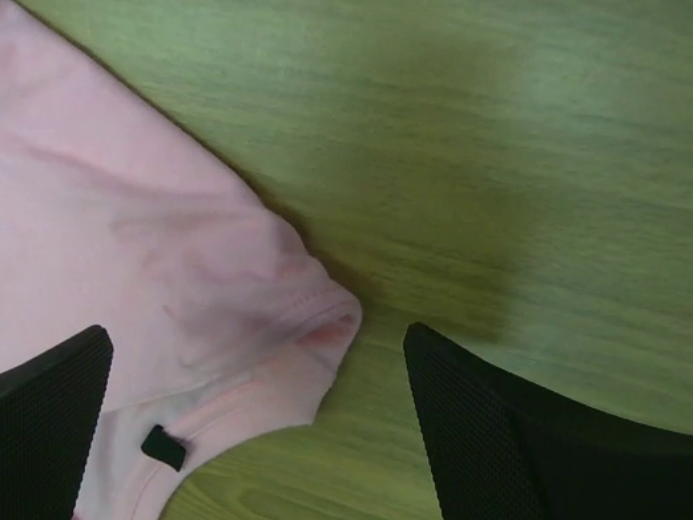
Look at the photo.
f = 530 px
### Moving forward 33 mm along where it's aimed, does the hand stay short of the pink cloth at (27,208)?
yes

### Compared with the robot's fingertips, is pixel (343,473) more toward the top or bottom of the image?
bottom

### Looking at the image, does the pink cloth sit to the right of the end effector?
no

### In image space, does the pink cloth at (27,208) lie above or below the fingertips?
above

